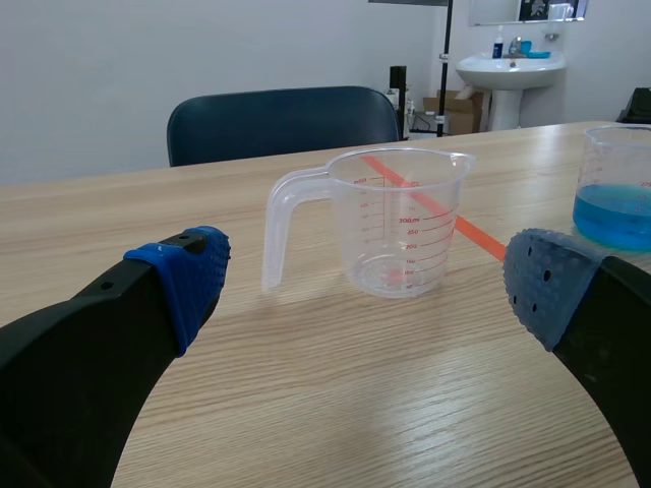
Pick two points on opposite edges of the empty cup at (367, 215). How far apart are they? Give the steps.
Real size ≈ 10.7 cm
Edge pixels: (363, 291), (371, 148)
Apparent size = √((371 − 363)² + (291 − 148)²) = 143 px
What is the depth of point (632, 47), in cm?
208.4
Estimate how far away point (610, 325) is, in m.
0.082
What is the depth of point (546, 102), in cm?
229.6
